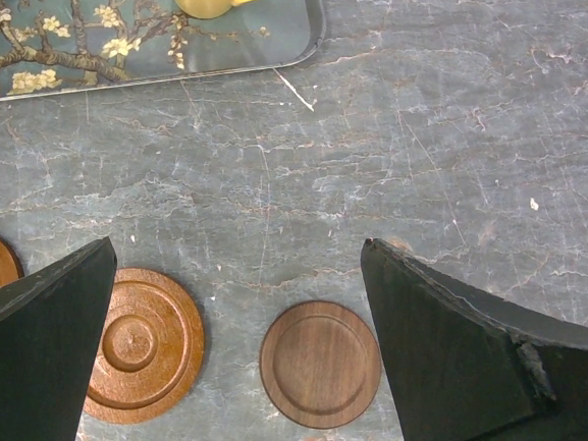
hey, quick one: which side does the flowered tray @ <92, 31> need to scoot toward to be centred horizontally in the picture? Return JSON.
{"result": "right"}

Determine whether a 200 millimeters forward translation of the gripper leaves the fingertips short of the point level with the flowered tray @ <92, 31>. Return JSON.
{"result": true}

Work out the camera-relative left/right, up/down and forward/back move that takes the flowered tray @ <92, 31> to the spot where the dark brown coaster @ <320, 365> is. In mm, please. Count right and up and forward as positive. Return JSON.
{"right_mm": 192, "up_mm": -273, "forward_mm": -69}

